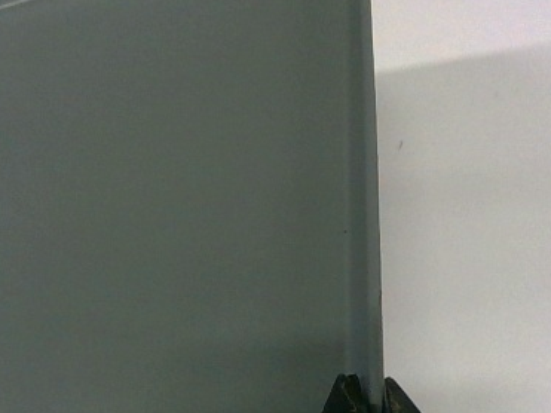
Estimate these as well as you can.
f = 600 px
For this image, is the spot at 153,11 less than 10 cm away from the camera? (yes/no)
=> no
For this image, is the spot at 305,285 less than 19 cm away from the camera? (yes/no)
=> yes
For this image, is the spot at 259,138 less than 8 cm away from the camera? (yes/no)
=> no
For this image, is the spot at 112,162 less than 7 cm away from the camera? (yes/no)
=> no
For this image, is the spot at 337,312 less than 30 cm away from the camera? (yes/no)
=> yes
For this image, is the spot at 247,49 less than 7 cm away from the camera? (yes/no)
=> no
